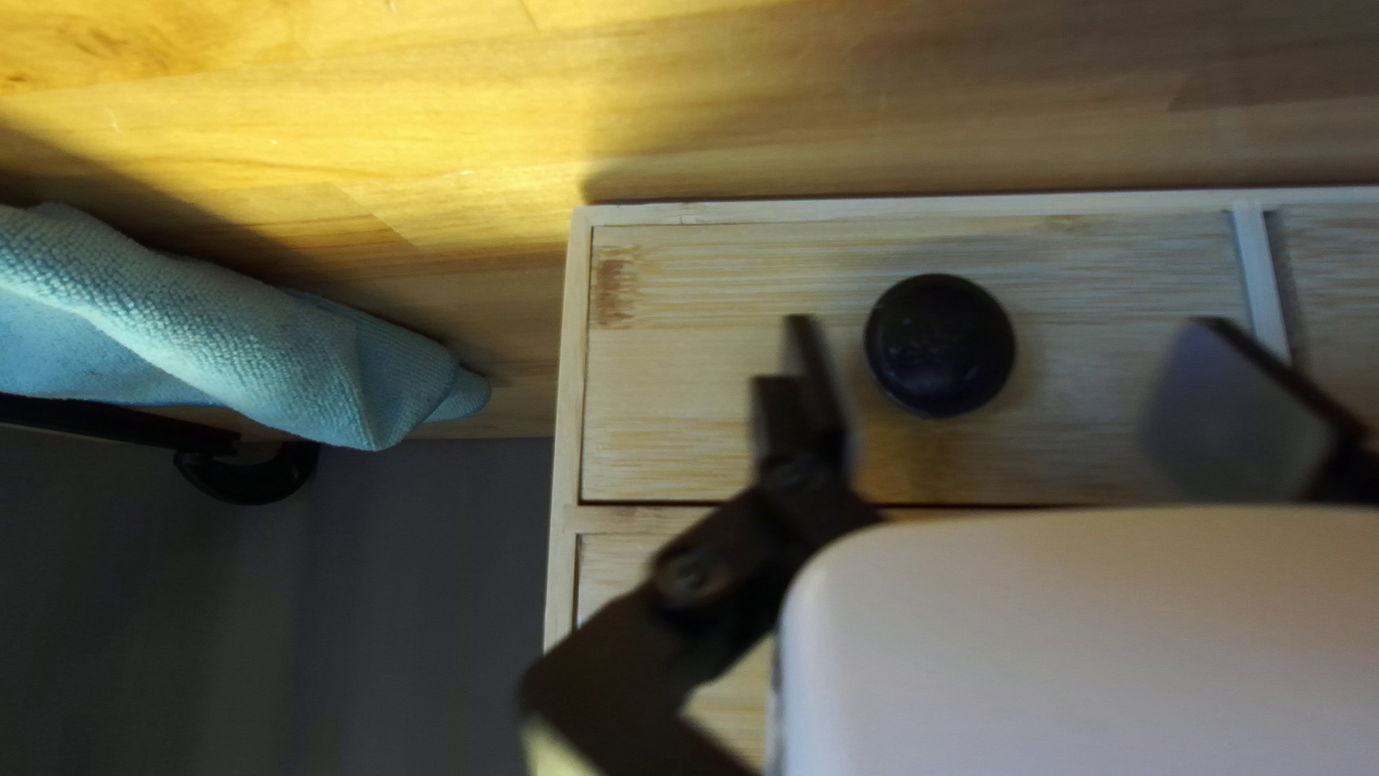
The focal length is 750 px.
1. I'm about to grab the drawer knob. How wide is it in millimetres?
Roughly 30 millimetres.
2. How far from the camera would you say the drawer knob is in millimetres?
Looks like 158 millimetres.
